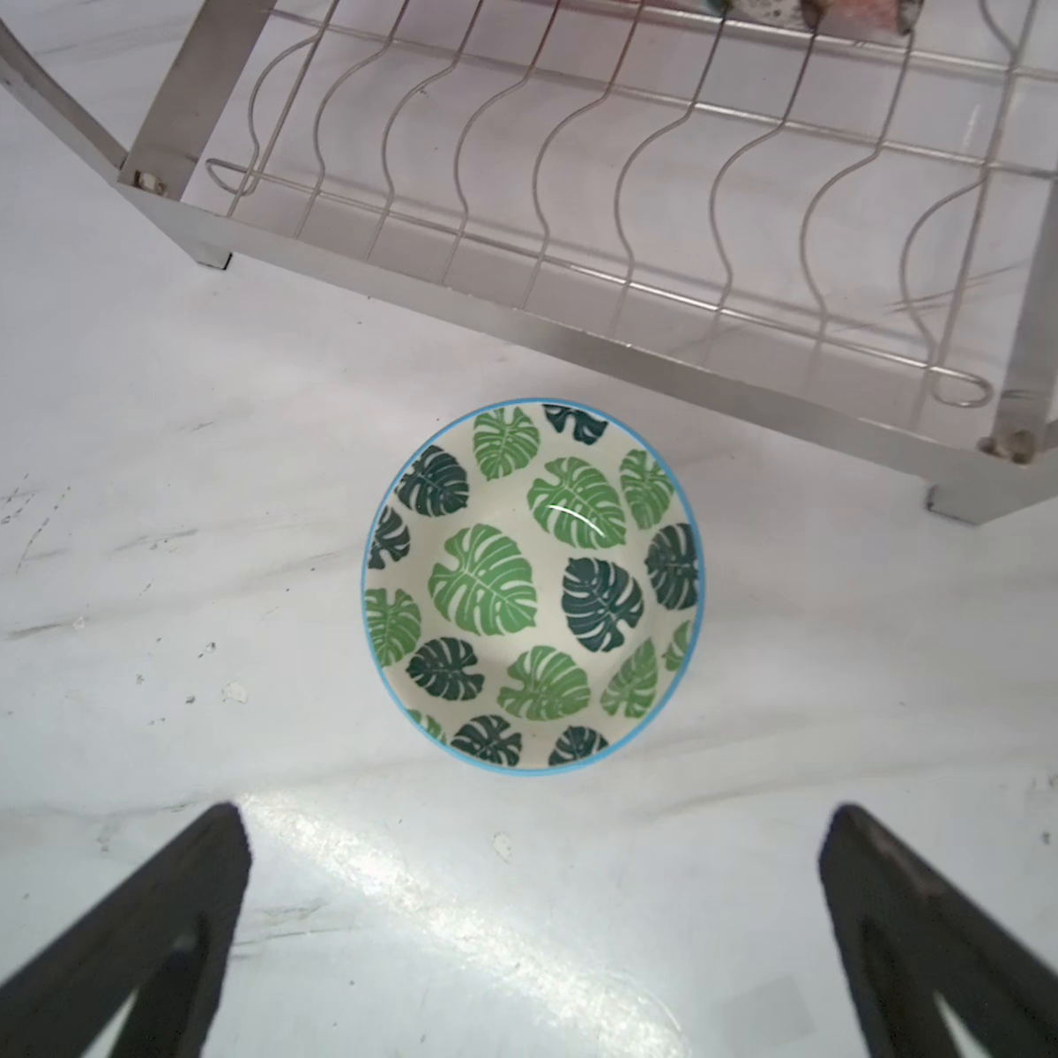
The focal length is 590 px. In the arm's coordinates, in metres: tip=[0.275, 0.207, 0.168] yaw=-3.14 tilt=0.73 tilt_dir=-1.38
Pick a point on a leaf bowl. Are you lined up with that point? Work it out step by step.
Leaf bowl: at (530, 556)
Going straight down, the gripper lands at: (584, 757)
Offset right in the picture ~ -0.026 m
Offset up in the picture ~ 0.070 m
Picture right, in the arm's axes = (cos(yaw), sin(yaw)) = (cos(-3.14), sin(-3.14)) = (-1.000, -0.002)
Picture up, in the arm's axes = (-sin(yaw), cos(yaw)) = (0.002, -1.000)
Move = offset right * picture right + offset up * picture up = -0.026 * (-1.000, -0.002) + 0.070 * (0.002, -1.000) = (0.026, -0.070) m
New position = tip + move = (0.275, 0.207) + (0.026, -0.070) = (0.301, 0.137) m
Length of the move = sqrt(0.026**2 + (-0.070)**2) = 0.075 m
Lined up (within 0.02 m)? 0.075 >= 0.02, so no
